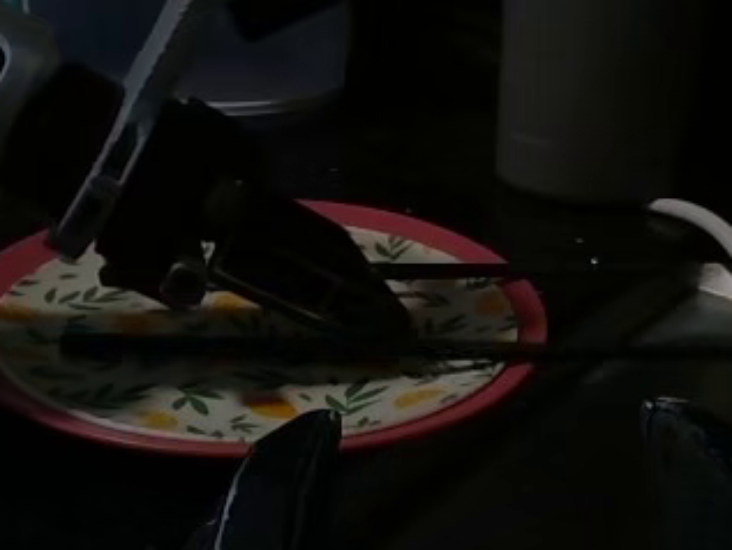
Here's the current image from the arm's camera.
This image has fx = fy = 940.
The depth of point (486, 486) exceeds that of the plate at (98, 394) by 4.9 cm.
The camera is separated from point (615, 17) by 47.2 cm.
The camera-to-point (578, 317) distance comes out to 42.1 cm.
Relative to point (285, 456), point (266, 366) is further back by 23.4 cm.
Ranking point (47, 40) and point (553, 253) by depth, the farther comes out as point (553, 253).
